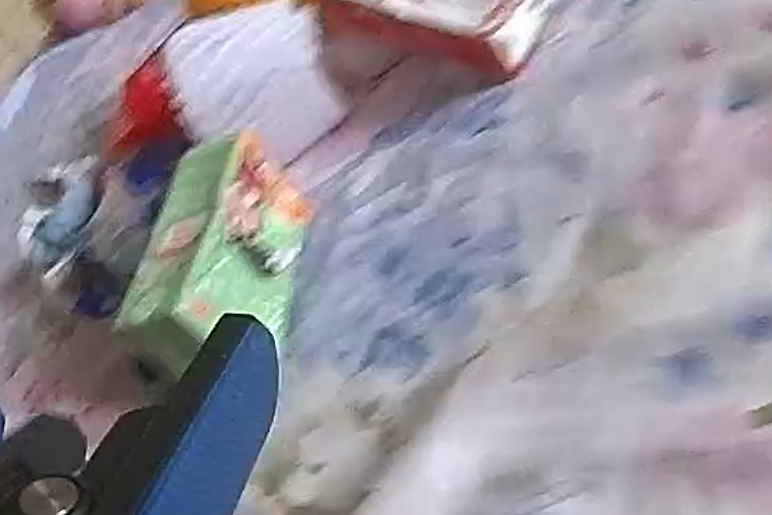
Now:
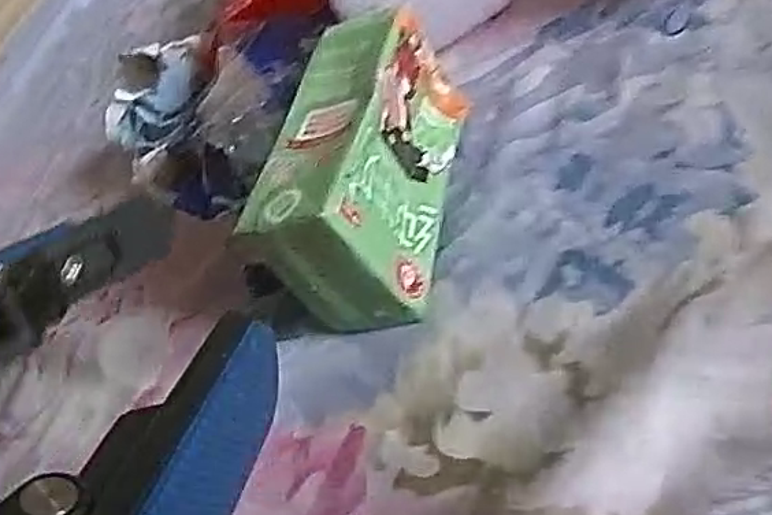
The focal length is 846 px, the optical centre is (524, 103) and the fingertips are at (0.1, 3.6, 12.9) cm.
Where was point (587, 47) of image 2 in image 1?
[408, 150]
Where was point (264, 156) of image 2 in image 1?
[136, 265]
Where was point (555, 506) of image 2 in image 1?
out of view
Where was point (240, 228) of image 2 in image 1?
[117, 327]
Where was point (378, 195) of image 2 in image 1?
[226, 293]
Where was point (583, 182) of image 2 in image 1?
[398, 269]
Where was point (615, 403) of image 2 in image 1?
[407, 451]
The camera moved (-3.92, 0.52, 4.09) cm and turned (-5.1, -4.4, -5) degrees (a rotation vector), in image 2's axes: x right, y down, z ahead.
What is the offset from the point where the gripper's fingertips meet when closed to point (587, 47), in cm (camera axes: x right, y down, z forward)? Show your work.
Same point in image 1: (408, 150)
Lens distortion: small
Without the rotation = (408, 150) rotated by (5.1, 4.4, 5) degrees = (473, 67)
Parallax in x = 473 - 587 = -114 px
Pixels from centre = 473 - 524 = -51 px
Depth = (focal length * move right - pixels from centre * move ahead) / parallax = (846 * (-3.92) - (-51) * 4.09) / (-114) = (-3316.32 - (-208.59)) / (-114) = -3107.73 / (-114) = 27.3 cm
Right of the camera = (x - centre x) * depth / focal length = (587 - 524) * 27.3 / 846 = 2.0 cm
Down from the camera = (y - centre y) * depth / focal length = (47 - 103) * 27.3 / 846 = -1.8 cm
Offset = (right, down, depth) - fingertips = (2.0, -1.8, 27.3) - (0.1, 3.6, 12.9) = (1.9, -5.4, 14.4) cm
Would the fingertips close on that exact spot? no
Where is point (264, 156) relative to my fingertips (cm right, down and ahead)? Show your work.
Same point in image 1: (136, 265)
Lens distortion: too large to triangulate
Estimated depth ≈ 22.9 cm
Right of the camera ≈ -7.3 cm
Down from the camera ≈ 1.5 cm
Offset = (right, down, depth) - fingertips = (-7.3, 1.5, 22.9) - (0.1, 3.6, 12.9) = (-7.4, -2.1, 10.0) cm
Would the fingertips close on that exact spot? no
